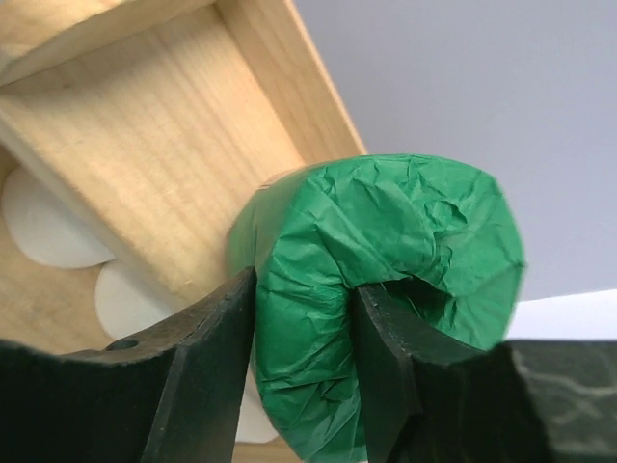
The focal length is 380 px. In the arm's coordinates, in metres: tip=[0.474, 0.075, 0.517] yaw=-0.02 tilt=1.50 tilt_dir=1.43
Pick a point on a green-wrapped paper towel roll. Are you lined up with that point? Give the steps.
Green-wrapped paper towel roll: pixel (341, 226)
Where the gripper would land if lowered vertically: (302, 276)
Offset right in the picture ≈ -0.024 m (measured parallel to the ground, though from here the point appears right of the landing spot)
Offset up in the picture ≈ 0.001 m
Picture right, in the arm's axes = (cos(yaw), sin(yaw)) = (cos(-0.02), sin(-0.02)) = (1.000, -0.020)
Picture up, in the arm's axes = (-sin(yaw), cos(yaw)) = (0.020, 1.000)
Move = offset right × picture right + offset up × picture up = -0.024 × (1.000, -0.020) + 0.001 × (0.020, 1.000) = (-0.024, 0.001) m
Target = tip + move = (0.474, 0.075) + (-0.024, 0.001) = (0.450, 0.076) m
Length of the move = √((-0.024)² + 0.001²) = 0.024 m
Lined up (within 0.02 m)? 0.024 ≥ 0.02, so no
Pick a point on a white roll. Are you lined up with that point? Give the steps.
White roll: pixel (45, 231)
Where the gripper would land if lowered vertically: (302, 276)
Offset right in the picture ≈ -0.012 m
Offset up in the picture ≈ 0.093 m
Picture right, in the arm's axes = (cos(yaw), sin(yaw)) = (cos(-0.02), sin(-0.02)) = (1.000, -0.020)
Picture up, in the arm's axes = (-sin(yaw), cos(yaw)) = (0.020, 1.000)
Move = offset right × picture right + offset up × picture up = -0.012 × (1.000, -0.020) + 0.093 × (0.020, 1.000) = (-0.010, 0.093) m
Target = tip + move = (0.474, 0.075) + (-0.010, 0.093) = (0.464, 0.168) m
Length of the move = √((-0.010)² + 0.093²) = 0.094 m
Lined up (within 0.02 m)? 0.094 ≥ 0.02, so no
